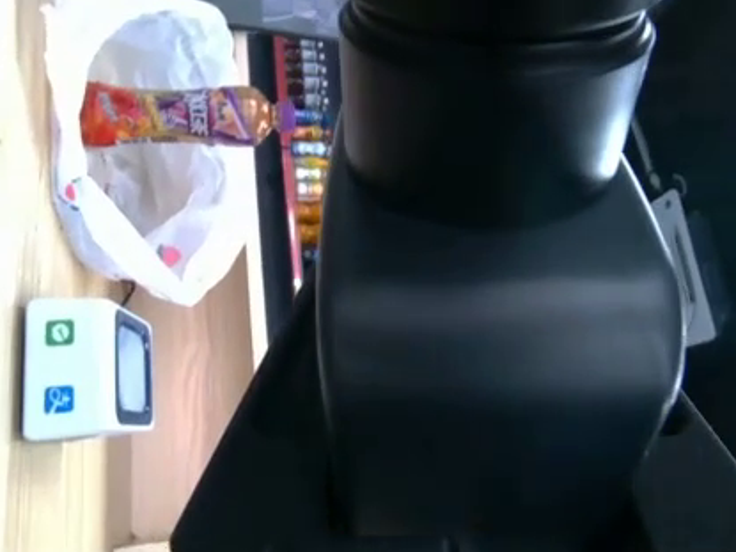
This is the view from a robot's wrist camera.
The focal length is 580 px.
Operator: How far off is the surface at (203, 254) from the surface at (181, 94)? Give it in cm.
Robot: 16 centimetres
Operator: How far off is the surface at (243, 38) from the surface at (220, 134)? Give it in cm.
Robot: 33 centimetres
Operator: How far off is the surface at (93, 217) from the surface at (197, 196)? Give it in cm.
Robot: 21 centimetres
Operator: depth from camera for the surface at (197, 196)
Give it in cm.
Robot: 71 centimetres
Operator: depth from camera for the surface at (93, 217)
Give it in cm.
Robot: 51 centimetres
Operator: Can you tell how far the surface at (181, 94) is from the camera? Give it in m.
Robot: 0.59 metres
